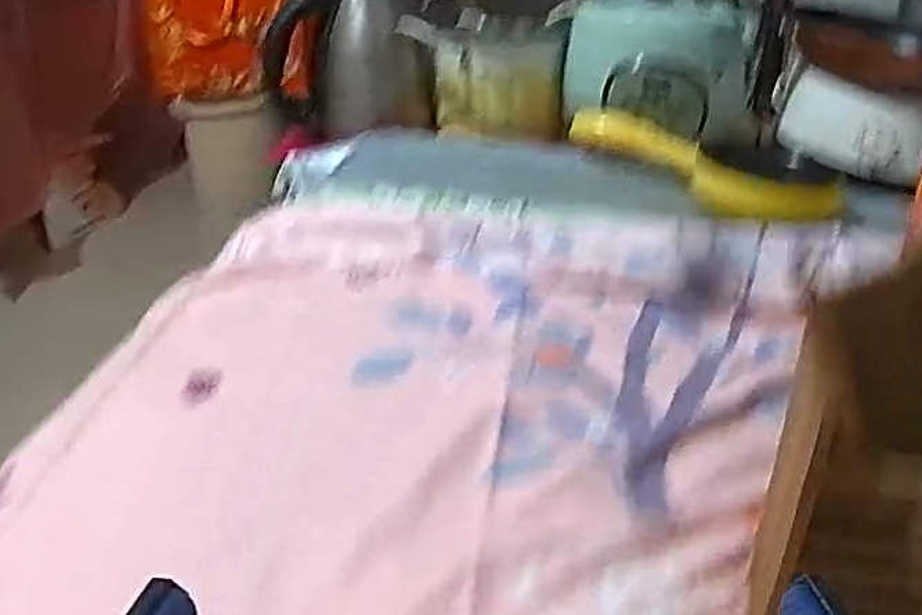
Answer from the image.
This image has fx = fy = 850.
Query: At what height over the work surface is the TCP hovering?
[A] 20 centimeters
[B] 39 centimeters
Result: A
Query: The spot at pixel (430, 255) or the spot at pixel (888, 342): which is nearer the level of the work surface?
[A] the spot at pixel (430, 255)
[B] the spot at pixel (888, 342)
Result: A
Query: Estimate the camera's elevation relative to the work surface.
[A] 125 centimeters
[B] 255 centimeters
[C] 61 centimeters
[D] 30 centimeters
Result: D
